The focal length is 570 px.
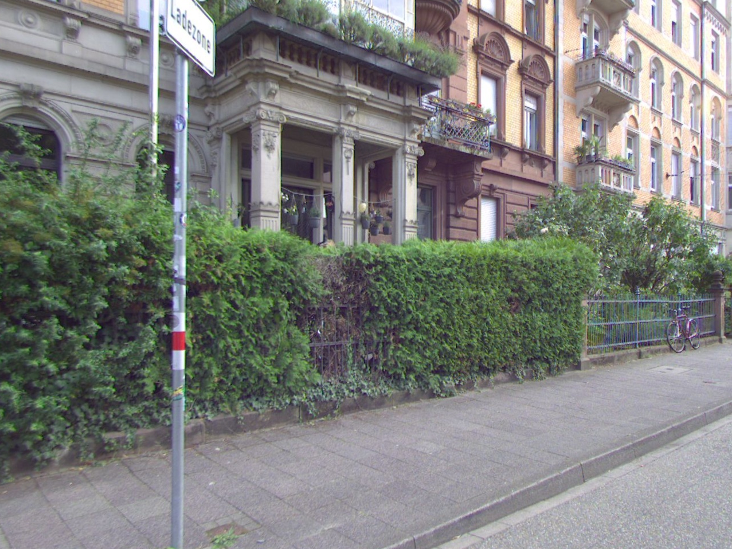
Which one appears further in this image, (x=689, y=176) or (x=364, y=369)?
(x=689, y=176)

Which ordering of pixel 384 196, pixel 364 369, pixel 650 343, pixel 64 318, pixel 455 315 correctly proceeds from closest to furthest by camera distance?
pixel 64 318, pixel 364 369, pixel 455 315, pixel 650 343, pixel 384 196

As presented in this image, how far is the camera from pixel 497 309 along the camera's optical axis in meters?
8.05

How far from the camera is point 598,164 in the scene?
66.4ft

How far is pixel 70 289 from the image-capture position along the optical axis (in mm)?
4629

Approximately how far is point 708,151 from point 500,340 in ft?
92.3

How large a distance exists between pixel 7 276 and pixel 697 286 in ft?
59.9

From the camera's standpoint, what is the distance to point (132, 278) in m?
4.79

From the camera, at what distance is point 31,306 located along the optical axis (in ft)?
14.6

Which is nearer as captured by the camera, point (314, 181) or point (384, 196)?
point (314, 181)

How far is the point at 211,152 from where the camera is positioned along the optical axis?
468 inches

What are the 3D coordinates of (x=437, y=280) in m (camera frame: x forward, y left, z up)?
(7.30, -0.93, -0.07)

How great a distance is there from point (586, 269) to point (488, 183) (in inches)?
340

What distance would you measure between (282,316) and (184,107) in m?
3.06

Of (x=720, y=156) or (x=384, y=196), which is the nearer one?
(x=384, y=196)

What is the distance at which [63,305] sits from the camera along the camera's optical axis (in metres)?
4.51

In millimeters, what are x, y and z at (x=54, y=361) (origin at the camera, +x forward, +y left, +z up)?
(4427, 2298, -628)

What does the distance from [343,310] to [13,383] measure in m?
3.35

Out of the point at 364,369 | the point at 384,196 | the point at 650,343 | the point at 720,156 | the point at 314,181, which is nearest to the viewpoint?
the point at 364,369

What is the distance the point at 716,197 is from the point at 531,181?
734 inches

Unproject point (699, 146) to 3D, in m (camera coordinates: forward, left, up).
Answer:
(29.22, -17.88, 6.61)

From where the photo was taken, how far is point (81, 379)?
461 cm

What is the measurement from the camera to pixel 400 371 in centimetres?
697
